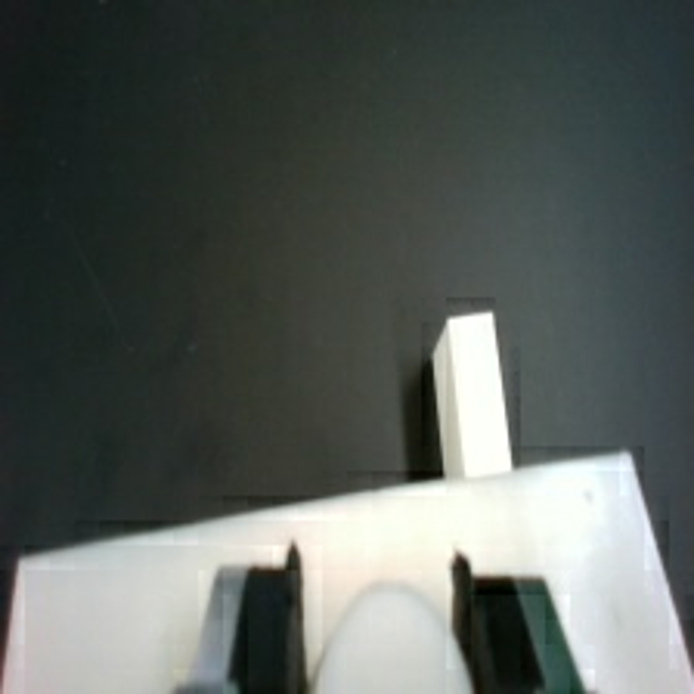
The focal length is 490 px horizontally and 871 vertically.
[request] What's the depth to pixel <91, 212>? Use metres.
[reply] Roughly 0.242 metres
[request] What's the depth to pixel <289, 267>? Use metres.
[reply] Roughly 0.245 metres
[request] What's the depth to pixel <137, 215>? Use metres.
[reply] Roughly 0.243 metres
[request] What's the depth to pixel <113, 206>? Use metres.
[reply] Roughly 0.243 metres
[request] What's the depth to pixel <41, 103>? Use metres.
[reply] Roughly 0.250 metres
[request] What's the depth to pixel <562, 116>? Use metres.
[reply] Roughly 0.276 metres
